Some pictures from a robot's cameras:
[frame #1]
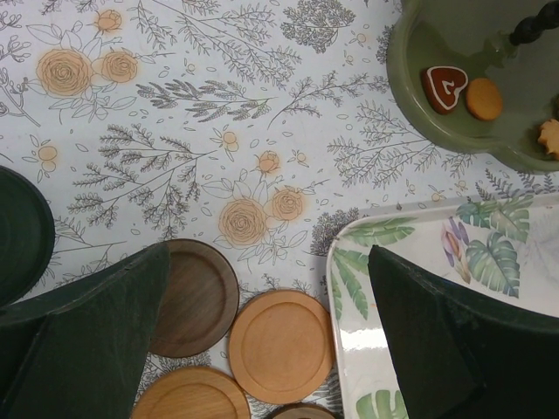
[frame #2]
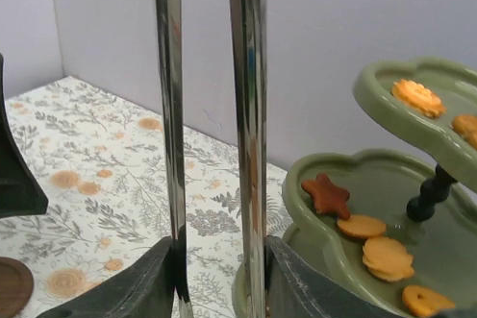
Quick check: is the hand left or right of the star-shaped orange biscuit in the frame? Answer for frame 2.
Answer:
Left.
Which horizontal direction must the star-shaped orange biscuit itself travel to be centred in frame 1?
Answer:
Left.
